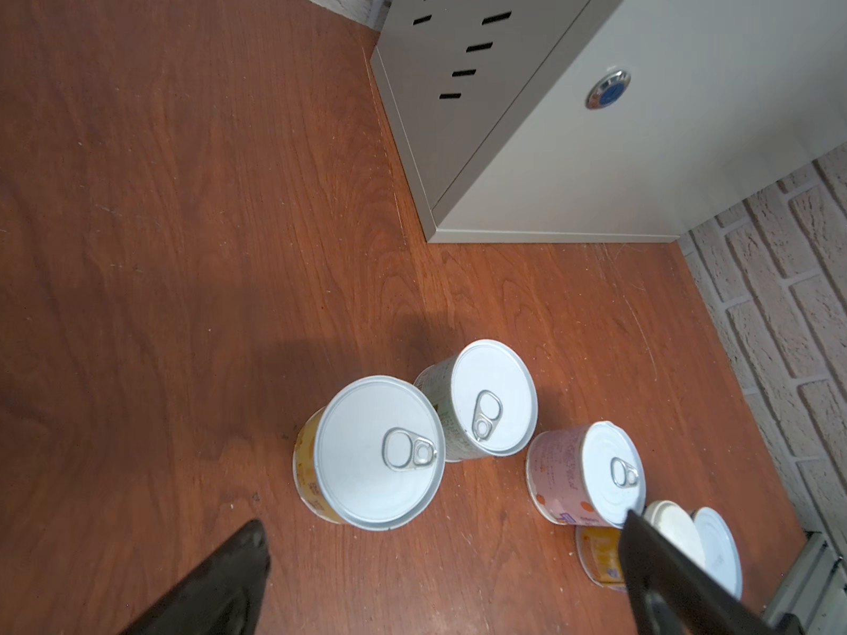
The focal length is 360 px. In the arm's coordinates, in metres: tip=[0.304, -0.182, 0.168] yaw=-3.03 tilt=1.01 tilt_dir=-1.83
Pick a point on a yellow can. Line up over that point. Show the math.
Yellow can: pixel (597, 541)
Spot straight below the gripper: (312, 527)
Offset right in the picture: about 0.229 m
Offset up in the picture: about -0.016 m
Picture right, in the arm's axes = (cos(yaw), sin(yaw)) = (cos(-3.03), sin(-3.03)) = (-0.994, -0.111)
Picture up, in the arm's axes = (-sin(yaw), cos(yaw)) = (0.111, -0.994)
Move = offset right * picture right + offset up * picture up = 0.229 * (-0.994, -0.111) + (-0.016) * (0.111, -0.994) = (-0.229, -0.010) m
Goal = tip + move = (0.304, -0.182) + (-0.229, -0.010) = (0.075, -0.192) m
Distance to move = sqrt((-0.229)^2 + (-0.010)^2) = 0.229 m
Already lined up (within 0.02 m)? 0.229 >= 0.02, so no
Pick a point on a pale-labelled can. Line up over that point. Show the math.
Pale-labelled can: pixel (480, 387)
Spot straight below the gripper: (312, 527)
Offset right in the picture: about 0.087 m
Offset up in the picture: about 0.078 m
Picture right, in the arm's axes = (cos(yaw), sin(yaw)) = (cos(-3.03), sin(-3.03)) = (-0.994, -0.111)
Picture up, in the arm's axes = (-sin(yaw), cos(yaw)) = (0.111, -0.994)
Move = offset right * picture right + offset up * picture up = 0.087 * (-0.994, -0.111) + 0.078 * (0.111, -0.994) = (-0.078, -0.087) m
Goal = tip + move = (0.304, -0.182) + (-0.078, -0.087) = (0.226, -0.269) m
Distance to move = sqrt((-0.078)^2 + (-0.087)^2) = 0.117 m
Already lined up (within 0.02 m)? 0.117 >= 0.02, so no
